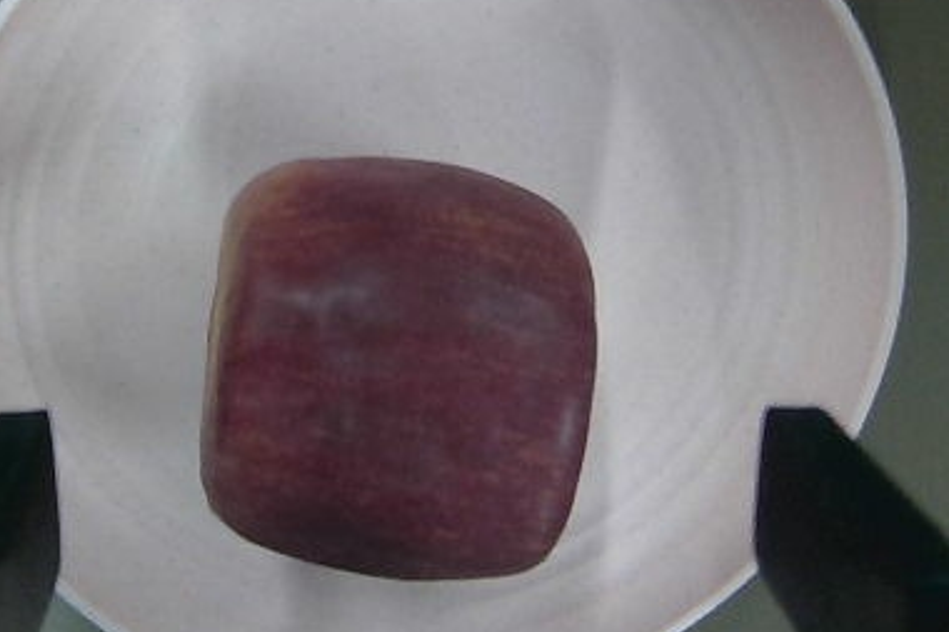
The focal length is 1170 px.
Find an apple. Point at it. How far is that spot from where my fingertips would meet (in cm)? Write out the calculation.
Where the fingertips would meet: pixel (403, 441), depth ≈ 15.9 cm
Apple: pixel (403, 360), depth ≈ 18.1 cm
Ahead = object depth - fingertip depth = 18.1 - 15.9 = 2.2 cm
Right of the fingertips ≈ 0.1 cm
Down from the fingertips ≈ -0.7 cm
Distance = √(ahead² + right² + down²) = √(2.2² + 0.1² + (-0.7)²) = 2.3 cm
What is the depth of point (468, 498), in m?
0.182
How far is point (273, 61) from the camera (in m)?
0.239
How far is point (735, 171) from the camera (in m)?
0.246
